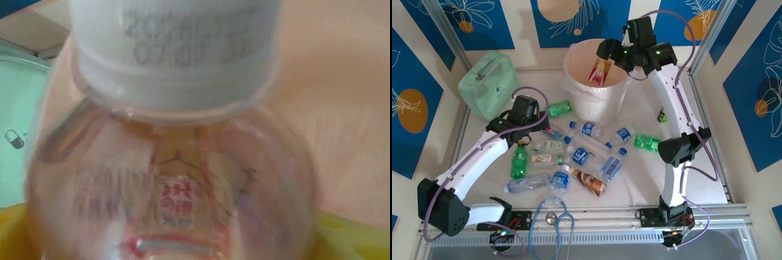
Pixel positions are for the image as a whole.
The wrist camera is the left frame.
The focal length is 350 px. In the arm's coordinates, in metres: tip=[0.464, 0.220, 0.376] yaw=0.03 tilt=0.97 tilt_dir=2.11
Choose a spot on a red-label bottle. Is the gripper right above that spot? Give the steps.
Red-label bottle: at (169, 177)
Where the gripper would land: (163, 221)
Gap right in the picture ~ 0.013 m
Gap up in the picture ~ 0.009 m
Picture right, in the arm's axes = (cos(yaw), sin(yaw)) = (cos(0.03), sin(0.03)) = (1.000, 0.030)
Picture up, in the arm's axes = (-sin(yaw), cos(yaw)) = (-0.030, 1.000)
Move = gap right * picture right + gap up * picture up = 0.013 * (1.000, 0.030) + 0.009 * (-0.030, 1.000) = (0.013, 0.009) m
New position = tip + move = (0.464, 0.220) + (0.013, 0.009) = (0.477, 0.229) m
Distance to move = sqrt(0.013**2 + 0.009**2) = 0.016 m
Lined up (within 0.02 m)? 0.016 < 0.02, so yes
